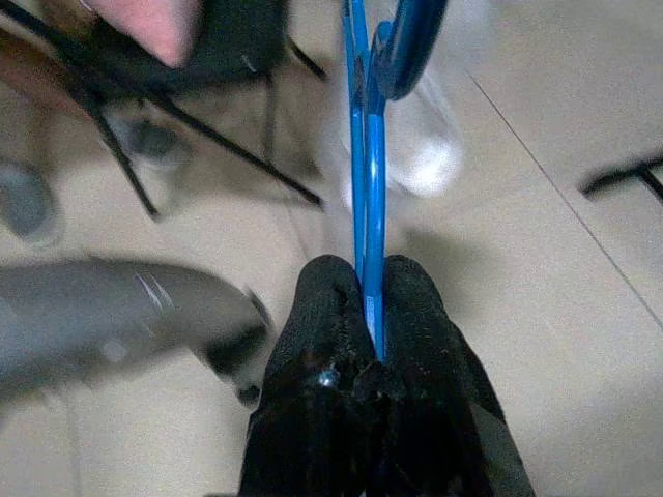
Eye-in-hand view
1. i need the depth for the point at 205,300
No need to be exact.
That's 41 centimetres.
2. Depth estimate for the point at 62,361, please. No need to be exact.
I'd say 28 centimetres.
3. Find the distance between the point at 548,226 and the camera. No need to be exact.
About 88 centimetres from the camera.
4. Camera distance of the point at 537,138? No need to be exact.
It's about 95 centimetres away.
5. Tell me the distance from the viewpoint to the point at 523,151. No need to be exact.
Approximately 95 centimetres.
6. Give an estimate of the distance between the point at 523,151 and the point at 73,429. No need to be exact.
I get 114 centimetres.
